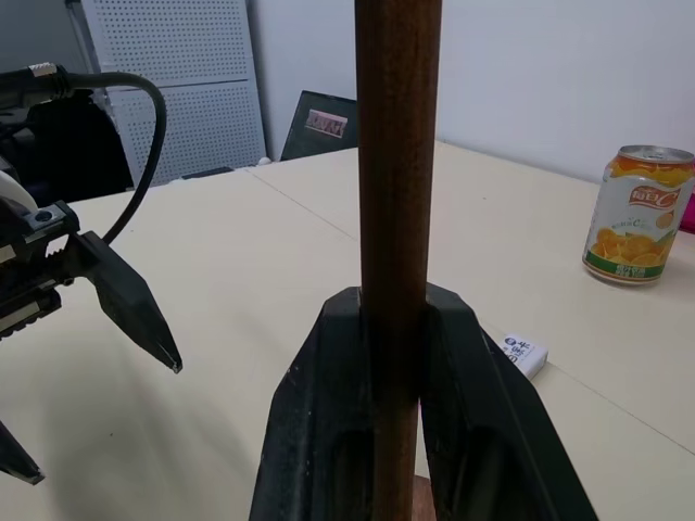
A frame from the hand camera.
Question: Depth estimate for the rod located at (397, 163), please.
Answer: 2.7in

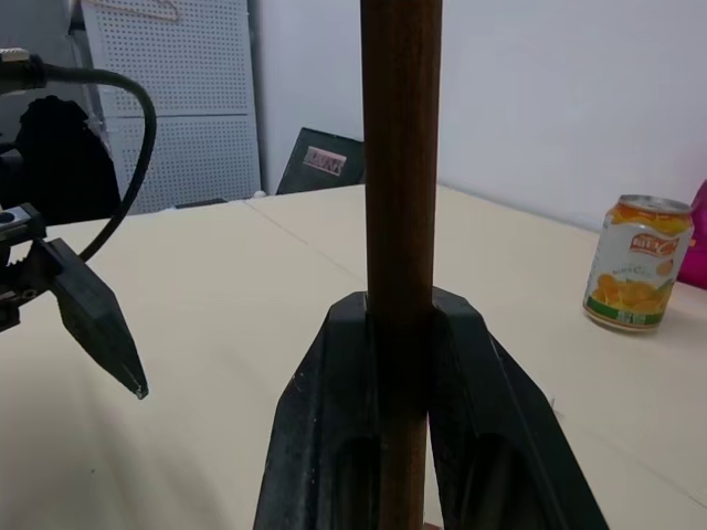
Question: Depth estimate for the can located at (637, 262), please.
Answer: 13.8in

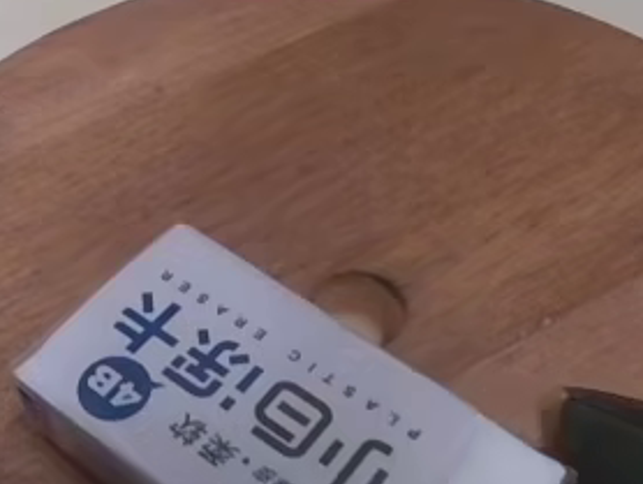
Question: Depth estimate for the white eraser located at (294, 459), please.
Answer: 3.6in

